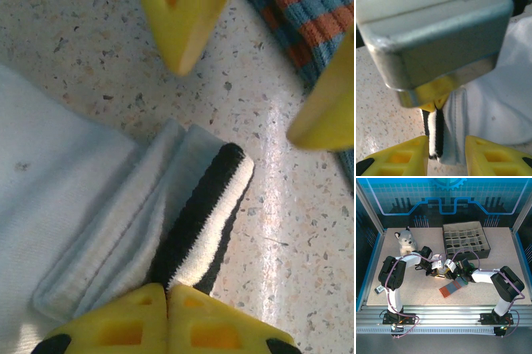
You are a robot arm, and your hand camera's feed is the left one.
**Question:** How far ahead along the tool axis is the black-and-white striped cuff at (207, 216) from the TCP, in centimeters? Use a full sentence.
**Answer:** The approach-axis offset between the TCP and the black-and-white striped cuff at (207, 216) is 0.5 centimeters.

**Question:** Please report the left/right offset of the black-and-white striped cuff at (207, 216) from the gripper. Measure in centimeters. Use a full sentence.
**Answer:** To be in line with the black-and-white striped cuff at (207, 216), the fingertips should slide 1.1 centimeters to the right.

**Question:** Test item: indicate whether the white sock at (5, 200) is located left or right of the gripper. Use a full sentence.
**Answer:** Relative to the gripper, the white sock at (5, 200) is on the left.

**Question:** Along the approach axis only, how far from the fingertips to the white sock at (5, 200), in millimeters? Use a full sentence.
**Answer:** Measured along the approach axis, the fingertips are short of the white sock at (5, 200) by 11 millimeters.

